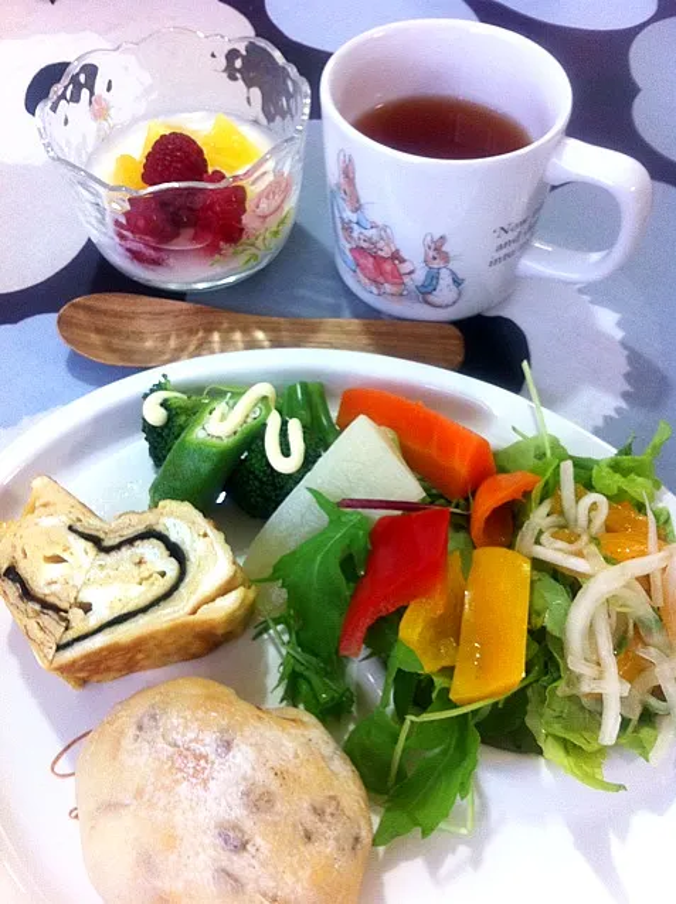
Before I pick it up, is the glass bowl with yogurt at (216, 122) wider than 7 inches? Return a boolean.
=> false
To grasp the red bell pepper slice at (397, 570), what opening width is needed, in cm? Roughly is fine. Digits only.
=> 2
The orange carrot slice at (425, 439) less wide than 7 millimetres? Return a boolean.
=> false
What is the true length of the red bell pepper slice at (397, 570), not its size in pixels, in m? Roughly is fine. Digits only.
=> 0.05
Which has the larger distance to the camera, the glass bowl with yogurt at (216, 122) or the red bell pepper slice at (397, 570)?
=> glass bowl with yogurt
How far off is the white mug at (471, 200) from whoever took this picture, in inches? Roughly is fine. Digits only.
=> 15
